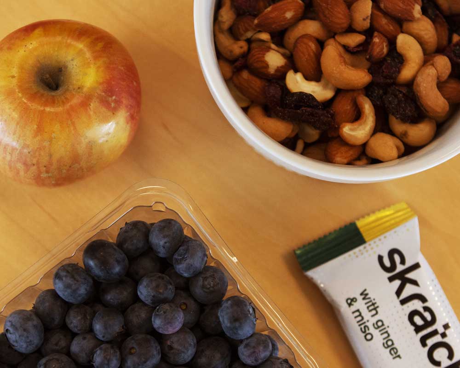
the raisin @ (401, 104) breadth	1.4 centimetres
approx. length of the raisin @ (401, 104)	1.9 centimetres
breadth of the blueberry @ (105, 261)	2.0 centimetres
the almond @ (307, 57) span across	1.2 centimetres
